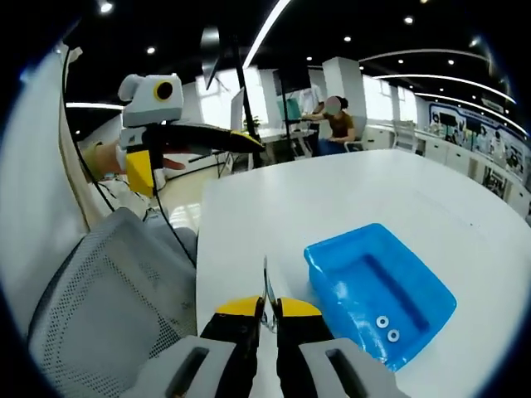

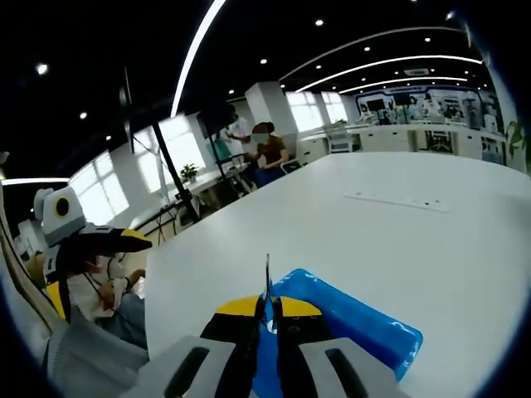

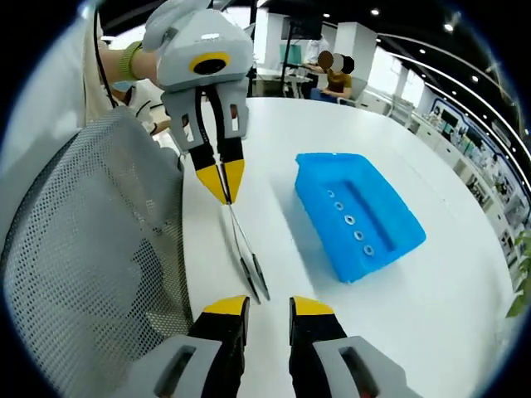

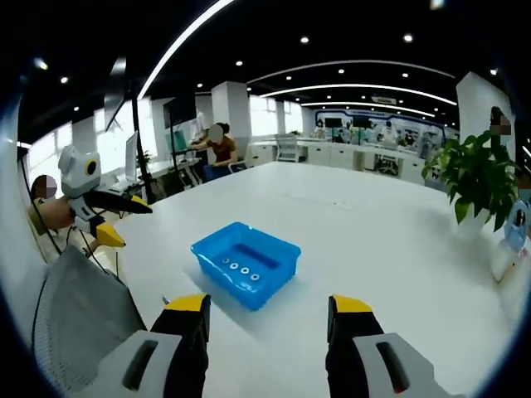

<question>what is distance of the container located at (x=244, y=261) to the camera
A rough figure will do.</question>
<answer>0.33 metres</answer>
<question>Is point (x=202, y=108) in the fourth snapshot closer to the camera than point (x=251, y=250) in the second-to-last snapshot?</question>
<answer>no</answer>
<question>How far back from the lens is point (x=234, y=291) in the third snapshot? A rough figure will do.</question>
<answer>0.15 metres</answer>
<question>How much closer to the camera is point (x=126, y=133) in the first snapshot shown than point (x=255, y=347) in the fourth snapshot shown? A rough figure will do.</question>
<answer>0.04 metres</answer>
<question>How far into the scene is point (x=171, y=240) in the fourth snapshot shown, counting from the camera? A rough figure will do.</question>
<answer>0.41 metres</answer>
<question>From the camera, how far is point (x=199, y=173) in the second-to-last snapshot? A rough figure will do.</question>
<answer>0.16 metres</answer>
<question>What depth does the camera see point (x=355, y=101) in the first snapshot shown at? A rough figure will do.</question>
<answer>2.99 metres</answer>
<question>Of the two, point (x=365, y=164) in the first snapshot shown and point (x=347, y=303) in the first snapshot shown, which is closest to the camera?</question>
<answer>point (x=347, y=303) in the first snapshot shown</answer>
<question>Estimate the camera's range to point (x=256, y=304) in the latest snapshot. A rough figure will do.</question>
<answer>0.22 metres</answer>
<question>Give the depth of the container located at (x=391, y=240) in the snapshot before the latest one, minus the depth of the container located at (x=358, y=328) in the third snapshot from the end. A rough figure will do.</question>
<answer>0.06 metres</answer>
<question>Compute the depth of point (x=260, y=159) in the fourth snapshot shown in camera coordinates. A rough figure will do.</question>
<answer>3.32 metres</answer>
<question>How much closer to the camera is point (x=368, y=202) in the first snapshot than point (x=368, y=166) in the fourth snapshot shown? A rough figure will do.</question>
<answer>3.34 metres</answer>
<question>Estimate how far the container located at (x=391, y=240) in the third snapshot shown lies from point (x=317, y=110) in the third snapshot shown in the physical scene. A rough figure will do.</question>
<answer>0.56 metres</answer>
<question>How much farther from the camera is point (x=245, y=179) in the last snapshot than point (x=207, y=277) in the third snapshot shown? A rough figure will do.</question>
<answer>0.73 metres</answer>
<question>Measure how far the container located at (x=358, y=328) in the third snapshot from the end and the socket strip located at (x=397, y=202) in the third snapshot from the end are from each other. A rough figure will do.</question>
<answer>0.33 metres</answer>
